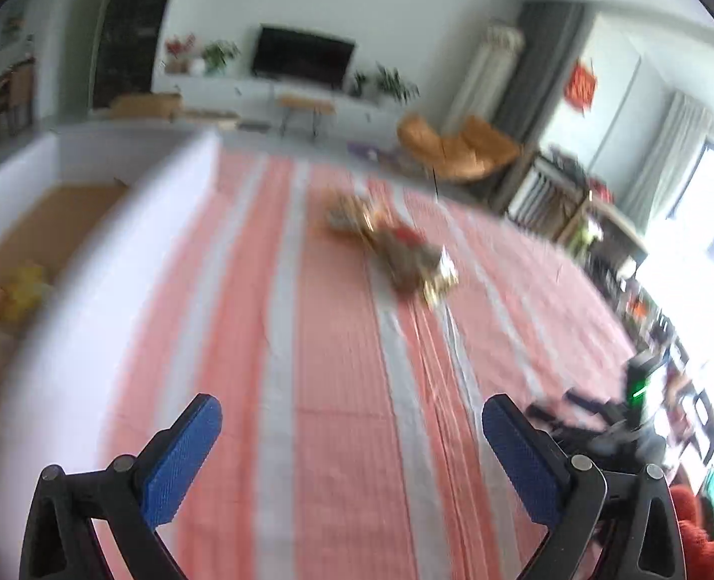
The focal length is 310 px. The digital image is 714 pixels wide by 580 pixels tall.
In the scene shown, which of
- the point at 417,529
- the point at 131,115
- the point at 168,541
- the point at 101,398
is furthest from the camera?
the point at 131,115

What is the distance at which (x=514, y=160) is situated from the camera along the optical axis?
7.142 feet

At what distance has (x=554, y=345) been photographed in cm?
38.6

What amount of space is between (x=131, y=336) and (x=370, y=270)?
0.265 m

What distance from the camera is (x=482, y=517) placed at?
7.12 inches

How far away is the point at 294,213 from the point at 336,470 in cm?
32.5

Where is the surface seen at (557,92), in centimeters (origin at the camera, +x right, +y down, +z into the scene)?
(156.0, -156.6, 166.0)

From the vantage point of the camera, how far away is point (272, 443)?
186mm

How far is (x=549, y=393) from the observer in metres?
0.308

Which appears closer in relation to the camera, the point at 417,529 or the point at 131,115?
the point at 417,529

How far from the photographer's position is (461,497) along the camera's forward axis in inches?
7.54

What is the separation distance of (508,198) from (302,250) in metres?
2.446

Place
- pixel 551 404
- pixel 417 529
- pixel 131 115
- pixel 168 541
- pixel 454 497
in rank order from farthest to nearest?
1. pixel 131 115
2. pixel 551 404
3. pixel 454 497
4. pixel 417 529
5. pixel 168 541

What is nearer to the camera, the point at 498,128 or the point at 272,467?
the point at 272,467

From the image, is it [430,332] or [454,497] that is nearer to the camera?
[454,497]

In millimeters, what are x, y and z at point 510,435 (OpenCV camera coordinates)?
(48, 44, 80)

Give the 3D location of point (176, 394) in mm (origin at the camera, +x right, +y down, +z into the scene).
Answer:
(-129, 73, 185)

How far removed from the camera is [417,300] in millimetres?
351

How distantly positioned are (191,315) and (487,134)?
238.1cm

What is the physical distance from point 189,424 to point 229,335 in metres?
0.167

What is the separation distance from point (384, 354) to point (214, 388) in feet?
0.495

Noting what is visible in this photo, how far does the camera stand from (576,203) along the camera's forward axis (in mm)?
1668

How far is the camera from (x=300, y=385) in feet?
0.746
